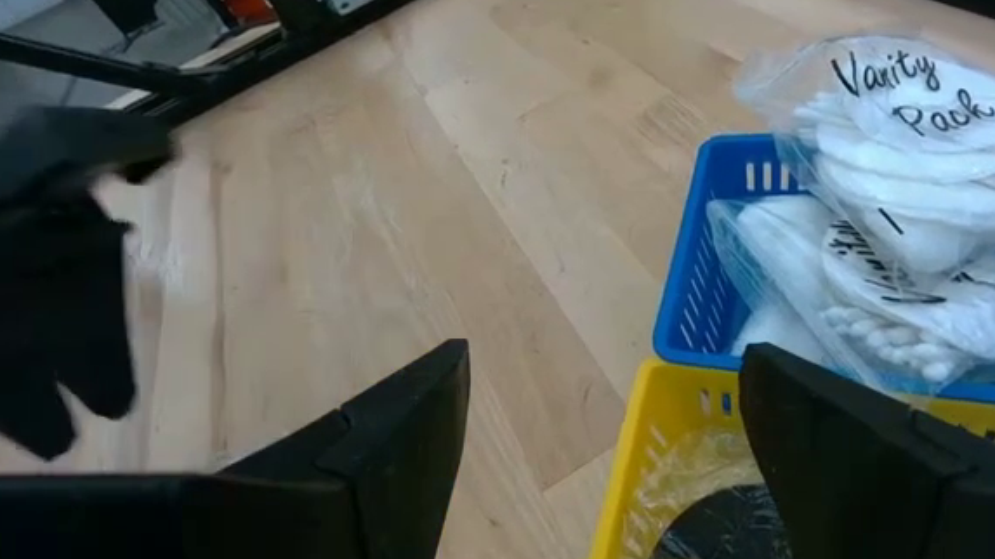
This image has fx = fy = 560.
Question: Because of the blue basket at (738, 172), which side of the frame is the safe lane, right or left?
Answer: Left.

Question: Because of the yellow basket at (685, 394), which side of the frame is the safe lane, left or right?
Answer: Left.

